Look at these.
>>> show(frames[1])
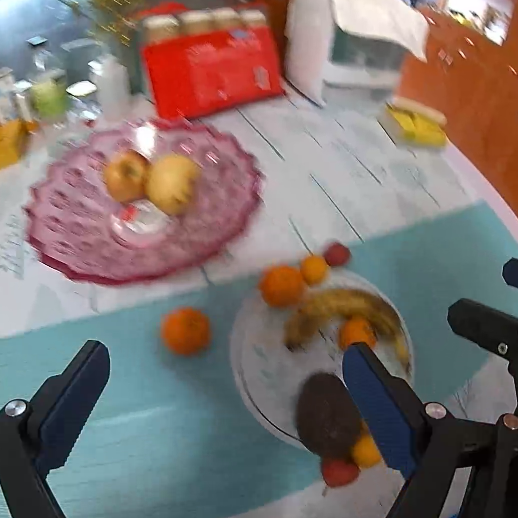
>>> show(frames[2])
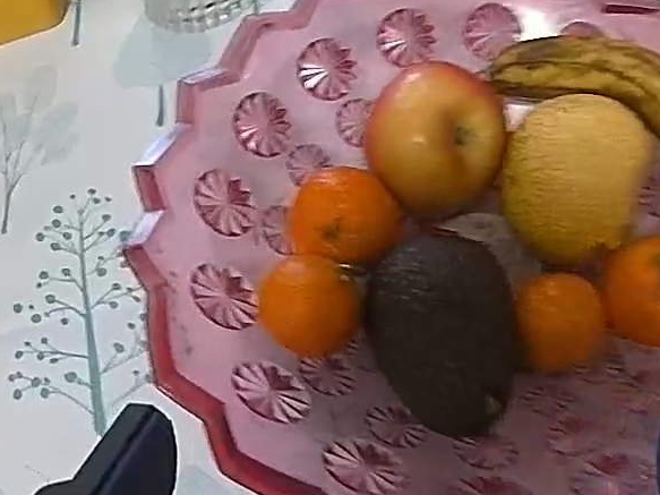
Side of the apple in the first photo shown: left.
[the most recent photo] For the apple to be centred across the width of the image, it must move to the left.
